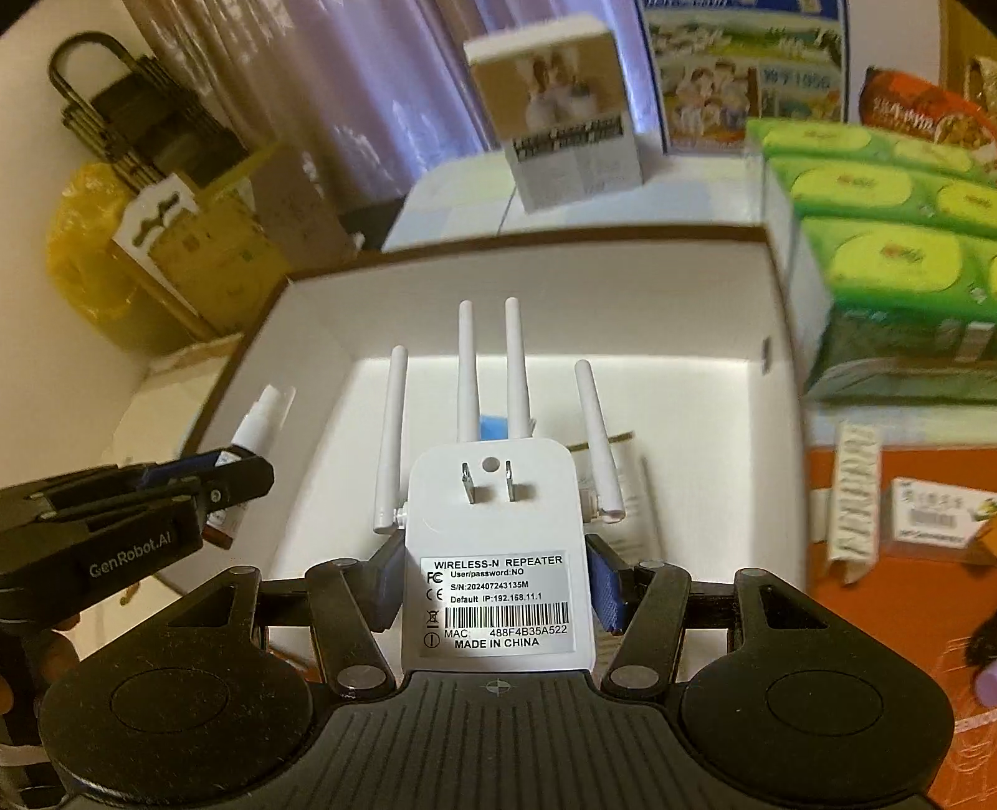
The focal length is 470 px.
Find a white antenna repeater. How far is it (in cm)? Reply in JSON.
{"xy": [496, 566], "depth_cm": 12.0}
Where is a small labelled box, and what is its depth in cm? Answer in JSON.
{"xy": [552, 88], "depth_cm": 33.8}
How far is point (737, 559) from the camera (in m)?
0.235
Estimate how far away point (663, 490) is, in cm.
27.2
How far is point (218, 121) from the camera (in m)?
1.252
